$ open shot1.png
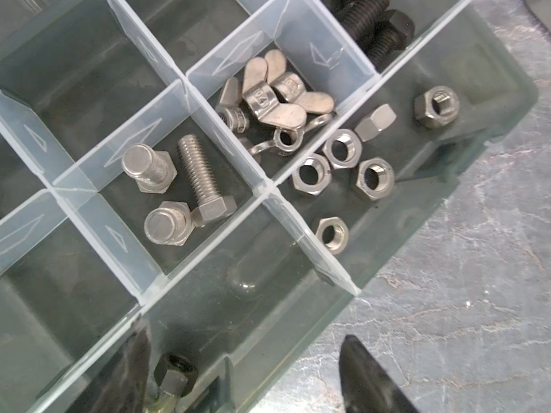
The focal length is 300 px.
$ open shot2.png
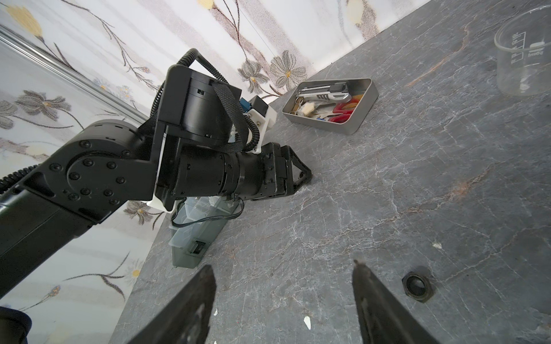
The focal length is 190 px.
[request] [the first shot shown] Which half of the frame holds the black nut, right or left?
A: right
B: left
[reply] B
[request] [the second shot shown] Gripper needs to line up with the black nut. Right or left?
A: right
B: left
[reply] A
